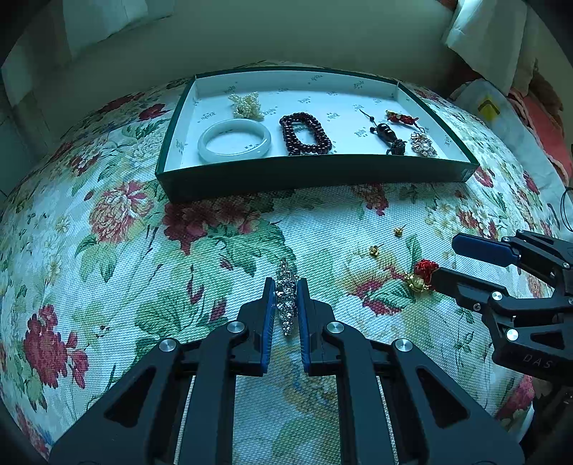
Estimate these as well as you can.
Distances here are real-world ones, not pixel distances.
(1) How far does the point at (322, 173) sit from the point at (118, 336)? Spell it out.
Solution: nineteen centimetres
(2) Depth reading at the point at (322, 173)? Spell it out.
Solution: sixteen centimetres
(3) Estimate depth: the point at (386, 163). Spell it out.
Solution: sixteen centimetres
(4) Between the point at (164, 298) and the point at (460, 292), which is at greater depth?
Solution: the point at (164, 298)
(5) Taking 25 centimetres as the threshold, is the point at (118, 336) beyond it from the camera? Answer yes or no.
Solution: no
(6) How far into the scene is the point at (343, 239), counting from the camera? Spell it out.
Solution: sixteen centimetres
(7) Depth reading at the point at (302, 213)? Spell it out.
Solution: seventeen centimetres
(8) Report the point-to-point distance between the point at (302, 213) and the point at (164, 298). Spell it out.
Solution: twelve centimetres
